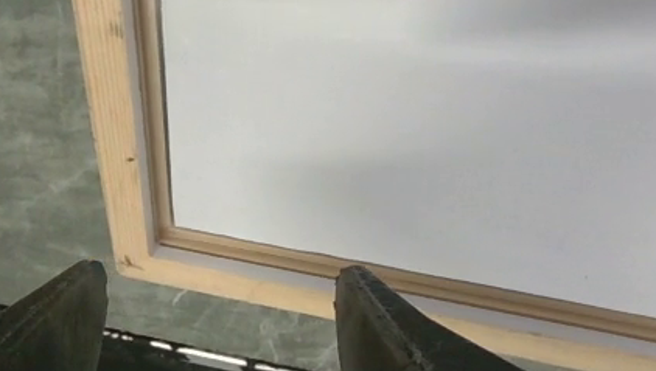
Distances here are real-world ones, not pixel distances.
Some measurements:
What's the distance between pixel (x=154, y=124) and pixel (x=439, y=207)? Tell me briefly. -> 102 mm or so.
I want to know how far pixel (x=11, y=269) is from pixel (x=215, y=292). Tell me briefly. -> Looks like 117 mm.
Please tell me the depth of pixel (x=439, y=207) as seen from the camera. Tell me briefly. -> 240 mm, roughly.
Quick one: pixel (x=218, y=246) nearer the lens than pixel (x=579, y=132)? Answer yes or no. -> No
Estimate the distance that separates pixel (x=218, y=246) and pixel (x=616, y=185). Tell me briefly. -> Around 139 mm.
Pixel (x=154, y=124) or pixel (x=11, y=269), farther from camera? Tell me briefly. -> Pixel (x=11, y=269), I'd say.
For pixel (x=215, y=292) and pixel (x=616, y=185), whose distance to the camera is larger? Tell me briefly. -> Farther: pixel (x=215, y=292)
